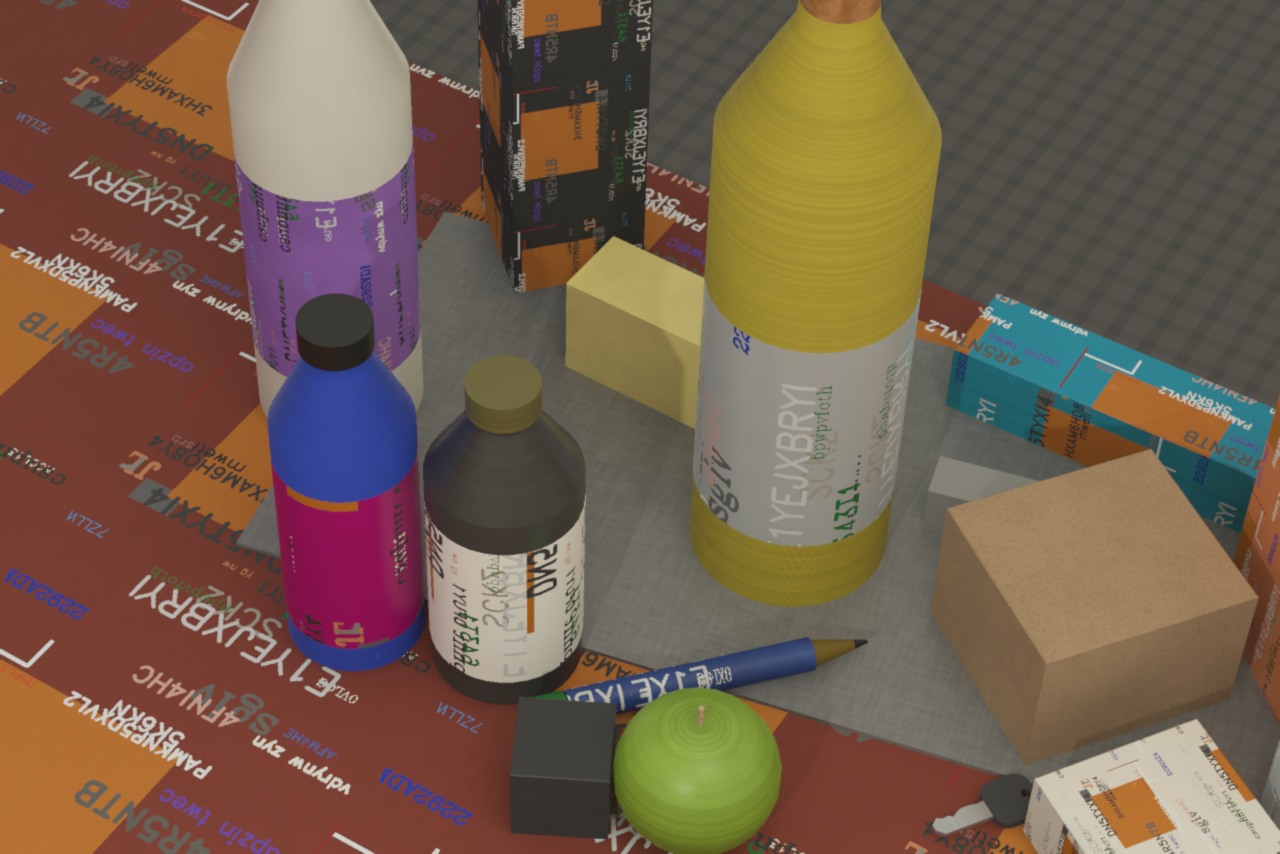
Q1. I'd like the distance from the camera to the box near column 1090, row 605. [cm]
A1. 110.9 cm

Q2. For this image, determine the depth of point column 603, row 307. [cm]
A2. 124.9 cm

Q3. Give me the range from the camera to the marker near column 713, row 673. [cm]
A3. 114.9 cm

Q4. Which sits in front relative to the camera, the bottle near column 505, row 540 or point column 660, row 95?
A4. The bottle near column 505, row 540

